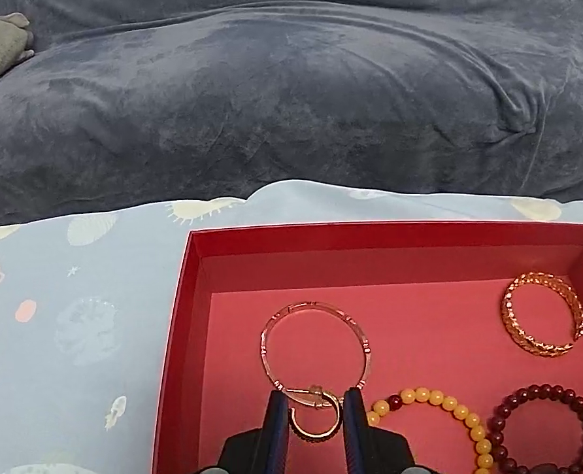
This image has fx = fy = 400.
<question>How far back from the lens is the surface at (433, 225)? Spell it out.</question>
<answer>Eight inches.</answer>
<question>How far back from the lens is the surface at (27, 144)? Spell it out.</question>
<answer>Twenty-five inches.</answer>
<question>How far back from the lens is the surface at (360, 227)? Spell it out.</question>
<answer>Eight inches.</answer>
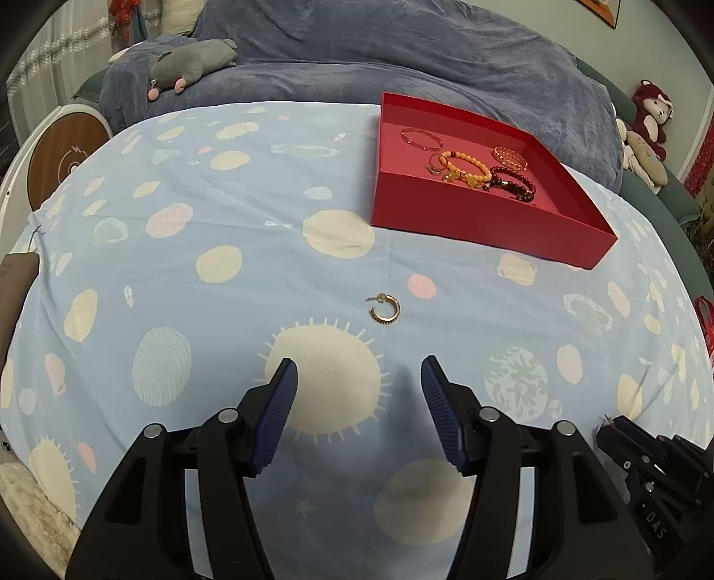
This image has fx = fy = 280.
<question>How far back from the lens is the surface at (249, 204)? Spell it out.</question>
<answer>Eight inches.</answer>
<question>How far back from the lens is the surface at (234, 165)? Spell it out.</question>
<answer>Ten inches.</answer>
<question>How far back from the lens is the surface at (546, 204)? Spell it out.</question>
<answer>Eleven inches.</answer>
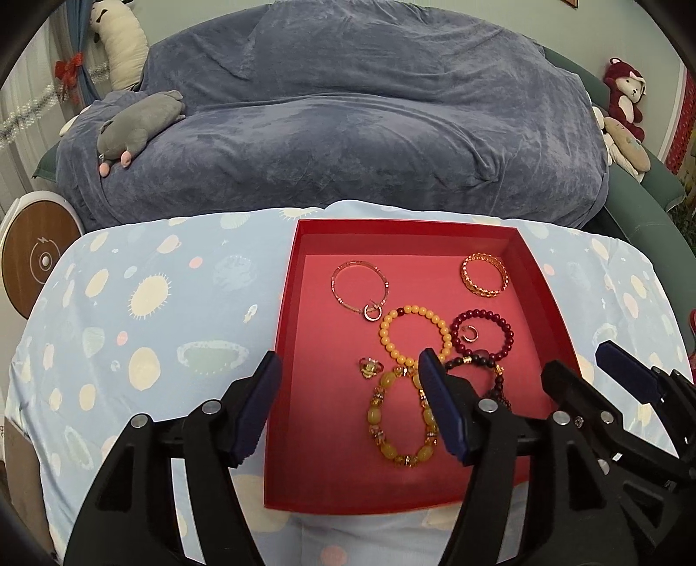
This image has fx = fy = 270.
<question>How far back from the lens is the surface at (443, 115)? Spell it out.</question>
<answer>Twenty-nine inches.</answer>
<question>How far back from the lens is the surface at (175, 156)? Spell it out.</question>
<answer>Twenty-five inches.</answer>
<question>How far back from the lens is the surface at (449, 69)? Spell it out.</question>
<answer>Thirty inches.</answer>
